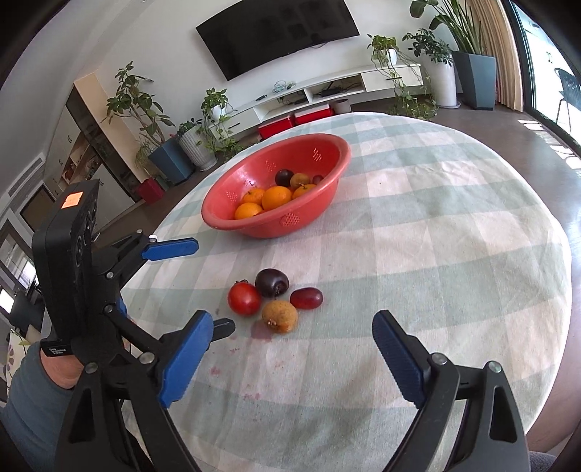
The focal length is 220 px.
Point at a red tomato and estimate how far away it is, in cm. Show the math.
Position in the image: (244, 298)
Endpoints: (233, 285), (254, 313)
Span in pixels = sqrt((254 - 233)^2 + (313 - 285)^2) = 35 px
True span ≈ 3.1 cm
Depth = focal length * true span / span in pixels = 220 * 3.1 / 35 = 19.5 cm
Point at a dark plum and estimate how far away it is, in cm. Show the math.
Position in the image: (271, 282)
Endpoints: (256, 289), (286, 276)
Span in pixels = sqrt((286 - 256)^2 + (289 - 276)^2) = 33 px
True span ≈ 2.9 cm
Depth = focal length * true span / span in pixels = 220 * 2.9 / 33 = 19.3 cm
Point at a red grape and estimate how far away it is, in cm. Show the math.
Position in the image: (306, 298)
Endpoints: (289, 298), (323, 298)
Span in pixels = 323 - 289 = 34 px
True span ≈ 2.7 cm
Depth = focal length * true span / span in pixels = 220 * 2.7 / 34 = 17.5 cm
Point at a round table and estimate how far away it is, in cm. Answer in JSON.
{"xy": [472, 232], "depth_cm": 15.3}
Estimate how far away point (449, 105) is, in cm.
122.8
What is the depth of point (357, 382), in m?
0.127
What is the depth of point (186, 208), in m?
0.435
